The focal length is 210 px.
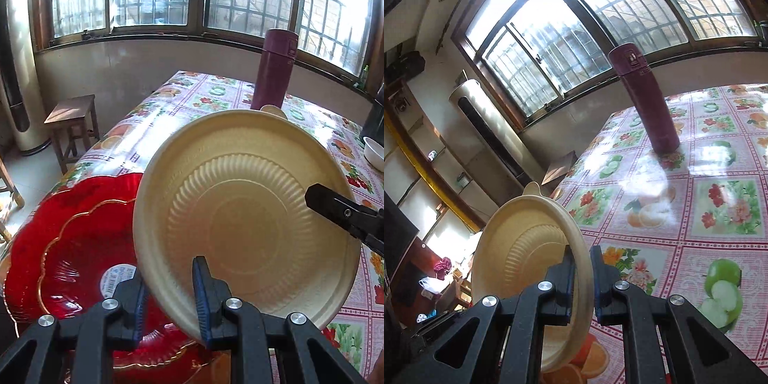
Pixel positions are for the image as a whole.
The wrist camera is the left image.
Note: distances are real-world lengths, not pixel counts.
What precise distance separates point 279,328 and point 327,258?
0.268 feet

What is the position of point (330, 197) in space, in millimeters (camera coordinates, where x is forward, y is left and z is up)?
(119, -91, -2)

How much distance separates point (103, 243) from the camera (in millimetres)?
191

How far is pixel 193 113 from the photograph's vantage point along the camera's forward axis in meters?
0.45

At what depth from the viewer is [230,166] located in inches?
5.93

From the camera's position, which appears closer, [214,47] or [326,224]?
[326,224]

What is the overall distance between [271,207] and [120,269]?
0.14 meters

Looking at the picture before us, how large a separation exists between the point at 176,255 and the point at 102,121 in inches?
71.89

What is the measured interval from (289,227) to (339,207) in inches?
1.67

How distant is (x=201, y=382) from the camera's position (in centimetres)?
11.9

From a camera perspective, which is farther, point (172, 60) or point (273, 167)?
point (172, 60)

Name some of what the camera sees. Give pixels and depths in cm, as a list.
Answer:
- cream paper plate (251, 218): 14.7 cm
- maroon flask (275, 69): 31.8 cm

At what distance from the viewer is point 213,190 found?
0.482 ft

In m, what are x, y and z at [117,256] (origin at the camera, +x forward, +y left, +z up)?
(0.188, 0.070, -0.061)

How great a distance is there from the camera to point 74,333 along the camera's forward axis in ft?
0.19

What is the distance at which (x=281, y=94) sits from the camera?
1.162 ft

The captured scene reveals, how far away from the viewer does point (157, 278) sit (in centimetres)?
8.6

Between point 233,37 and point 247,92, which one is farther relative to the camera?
point 233,37
